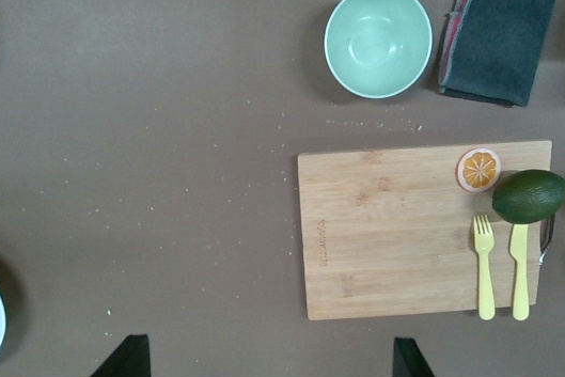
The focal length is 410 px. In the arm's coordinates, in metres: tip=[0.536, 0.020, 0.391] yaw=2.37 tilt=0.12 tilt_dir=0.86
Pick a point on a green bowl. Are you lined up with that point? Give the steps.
Green bowl: pixel (379, 35)
Where the gripper would land: (289, 172)
Gap right in the image: about 0.113 m
Gap up in the image: about 0.168 m
Image right, in the arm's axes = (cos(yaw), sin(yaw)) = (cos(2.37), sin(2.37)) = (-0.717, 0.697)
Image up, in the arm's axes = (-sin(yaw), cos(yaw)) = (-0.697, -0.717)
Move = gap right * image right + gap up * image up = 0.113 * (-0.717, 0.697) + 0.168 * (-0.697, -0.717) = (-0.198, -0.042) m
Target = tip + move = (0.536, 0.020) + (-0.198, -0.042) = (0.338, -0.022) m
Length of the move = sqrt((-0.198)^2 + (-0.042)^2) = 0.202 m
Lined up (within 0.02 m)? 0.202 >= 0.02, so no
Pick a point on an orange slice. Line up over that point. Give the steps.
Orange slice: pixel (479, 168)
Where the gripper would land: (289, 172)
Gap right in the image: about 0.246 m
Gap up in the image: about 0.005 m
Image right, in the arm's axes = (cos(yaw), sin(yaw)) = (cos(2.37), sin(2.37)) = (-0.717, 0.697)
Image up, in the arm's axes = (-sin(yaw), cos(yaw)) = (-0.697, -0.717)
Move = gap right * image right + gap up * image up = 0.246 * (-0.717, 0.697) + 0.005 * (-0.697, -0.717) = (-0.180, 0.168) m
Target = tip + move = (0.536, 0.020) + (-0.180, 0.168) = (0.356, 0.188) m
Length of the move = sqrt((-0.180)^2 + 0.168^2) = 0.246 m
Lined up already (within 0.02 m)? 0.246 >= 0.02, so no
